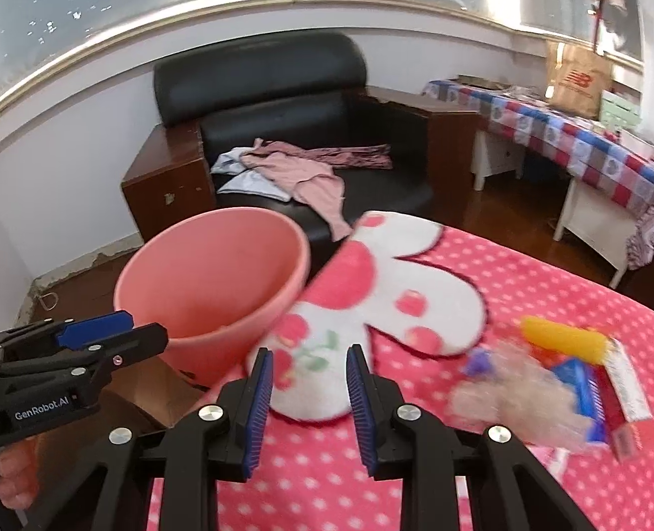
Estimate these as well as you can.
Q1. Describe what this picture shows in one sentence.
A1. Black gripper jaws are held over a pink polka-dot cloth with a pile of small packages on it, with a pink bucket, a black armchair holding some clothes, and a table with a checked cloth nearby.

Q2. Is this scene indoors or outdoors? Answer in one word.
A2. Indoors

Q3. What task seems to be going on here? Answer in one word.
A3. Tidying

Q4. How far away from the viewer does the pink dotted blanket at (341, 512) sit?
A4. about 15 centimeters

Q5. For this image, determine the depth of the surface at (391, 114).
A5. about 83 centimeters

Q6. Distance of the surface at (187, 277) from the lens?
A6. about 41 centimeters

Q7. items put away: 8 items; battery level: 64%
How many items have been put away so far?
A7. 8 items

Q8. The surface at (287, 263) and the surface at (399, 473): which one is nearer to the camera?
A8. the surface at (399, 473)

